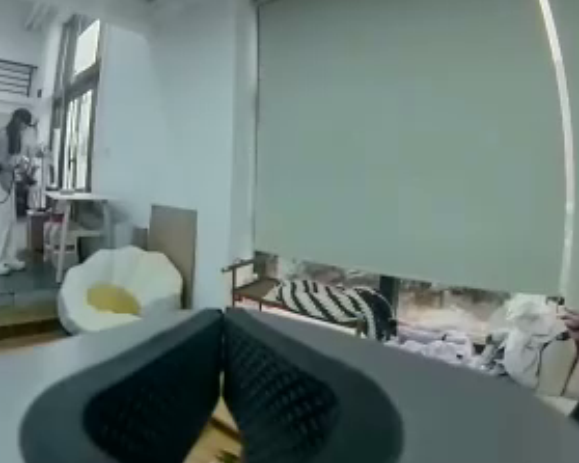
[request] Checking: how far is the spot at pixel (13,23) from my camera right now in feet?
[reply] About 12.7 ft
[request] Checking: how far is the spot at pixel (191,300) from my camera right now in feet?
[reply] About 7.6 ft
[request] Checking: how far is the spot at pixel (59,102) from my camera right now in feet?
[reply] About 15.2 ft
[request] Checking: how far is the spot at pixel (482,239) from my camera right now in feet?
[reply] About 4.6 ft
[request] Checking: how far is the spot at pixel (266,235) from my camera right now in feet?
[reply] About 6.9 ft
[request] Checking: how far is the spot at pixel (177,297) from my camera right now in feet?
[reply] About 7.1 ft
